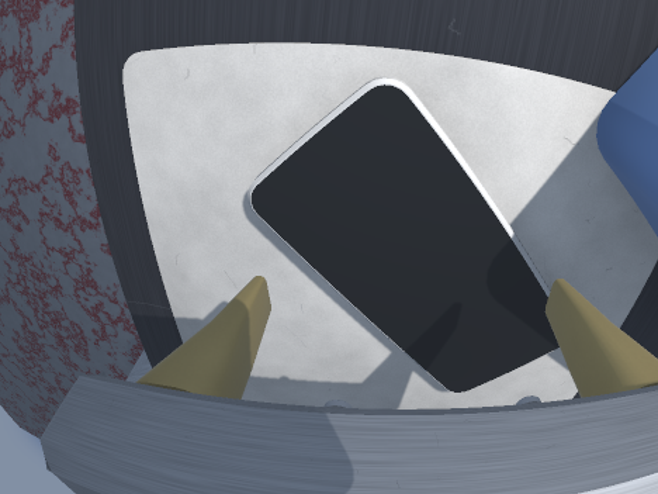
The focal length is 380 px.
estimated depth of the phone located at <408, 237>: 15 centimeters.
distance camera to the spot at <89, 183>: 133 centimeters.
foreground pick, the spot at <542, 69> vs the spot at <392, 317>: The spot at <542, 69>.
